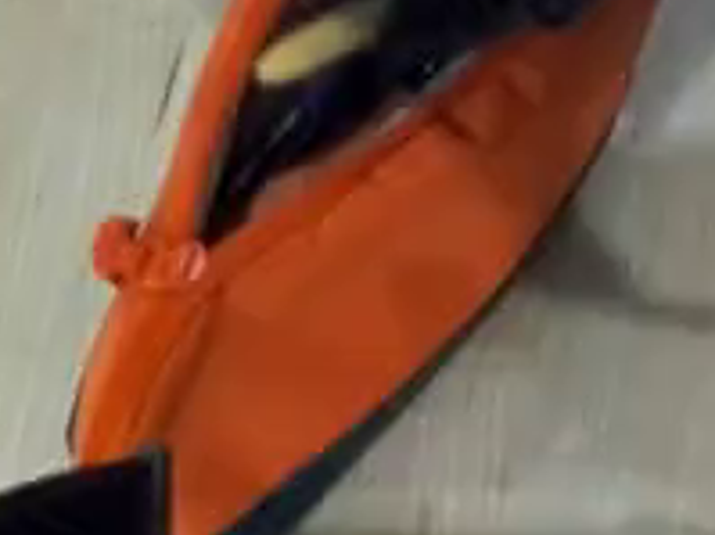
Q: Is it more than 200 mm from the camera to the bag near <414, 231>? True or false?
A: True
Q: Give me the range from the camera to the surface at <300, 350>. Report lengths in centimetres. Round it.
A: Looks like 35 cm.
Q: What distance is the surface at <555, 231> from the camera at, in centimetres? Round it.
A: The surface at <555, 231> sits about 42 cm away.
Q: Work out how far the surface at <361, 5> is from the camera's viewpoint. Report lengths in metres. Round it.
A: I'd say 0.32 m.
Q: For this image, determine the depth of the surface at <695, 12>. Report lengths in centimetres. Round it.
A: Around 44 cm.
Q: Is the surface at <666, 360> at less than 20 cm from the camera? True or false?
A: False
